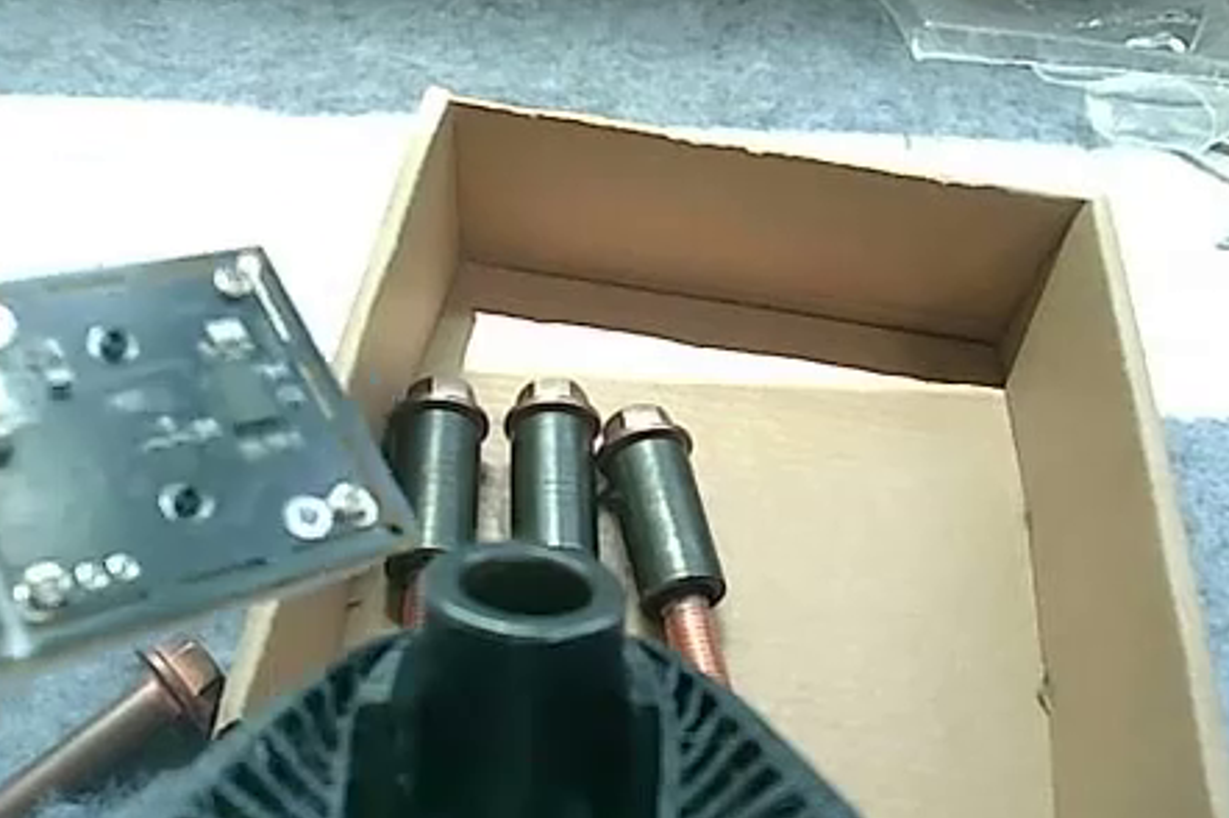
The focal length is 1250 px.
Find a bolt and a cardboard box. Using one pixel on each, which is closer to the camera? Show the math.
Bolt: pixel (643, 457), depth ≈ 25.8 cm
Cardboard box: pixel (896, 357), depth ≈ 30.7 cm
Compare the depths: 25.8 < 30.7
Closer to the camera: bolt
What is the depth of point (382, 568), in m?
0.252
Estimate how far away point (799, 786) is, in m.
0.101
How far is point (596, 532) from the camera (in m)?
0.250
